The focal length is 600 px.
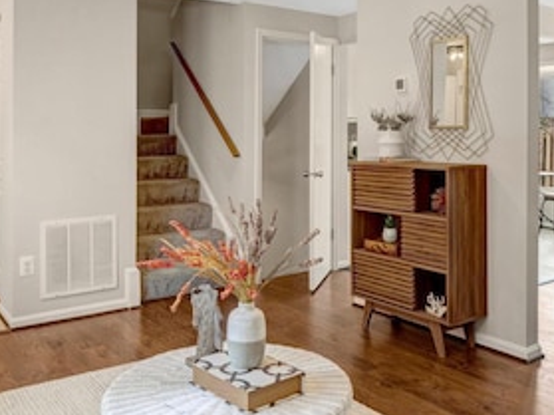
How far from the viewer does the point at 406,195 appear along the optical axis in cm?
376

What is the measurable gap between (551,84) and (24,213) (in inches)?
274

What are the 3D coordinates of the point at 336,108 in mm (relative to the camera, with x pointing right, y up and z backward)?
(546, 901, -5289)

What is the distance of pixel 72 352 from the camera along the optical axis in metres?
3.75

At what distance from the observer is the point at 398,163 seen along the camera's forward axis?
3.83m

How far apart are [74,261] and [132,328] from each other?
67 centimetres

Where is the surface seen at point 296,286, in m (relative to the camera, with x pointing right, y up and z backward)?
(0.19, -0.68, -5.26)

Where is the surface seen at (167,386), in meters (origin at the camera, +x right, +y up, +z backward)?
(-0.36, -0.60, -2.09)

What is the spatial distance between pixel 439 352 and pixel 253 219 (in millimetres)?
1959

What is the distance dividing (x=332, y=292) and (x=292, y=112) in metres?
1.76

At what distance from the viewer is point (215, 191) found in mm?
5538

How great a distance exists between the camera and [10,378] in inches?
133

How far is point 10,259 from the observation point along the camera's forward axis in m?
4.18

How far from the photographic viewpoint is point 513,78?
3415mm

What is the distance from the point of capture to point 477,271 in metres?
3.64

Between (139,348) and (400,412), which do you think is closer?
(400,412)

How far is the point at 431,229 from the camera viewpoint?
359 centimetres

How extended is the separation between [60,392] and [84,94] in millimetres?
2095

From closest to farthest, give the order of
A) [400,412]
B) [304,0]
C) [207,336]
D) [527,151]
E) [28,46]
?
[207,336] < [400,412] < [527,151] < [28,46] < [304,0]

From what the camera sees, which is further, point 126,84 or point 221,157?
point 221,157

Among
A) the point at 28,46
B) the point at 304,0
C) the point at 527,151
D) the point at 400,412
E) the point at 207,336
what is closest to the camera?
the point at 207,336

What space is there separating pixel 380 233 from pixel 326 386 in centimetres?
232

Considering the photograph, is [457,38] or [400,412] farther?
[457,38]
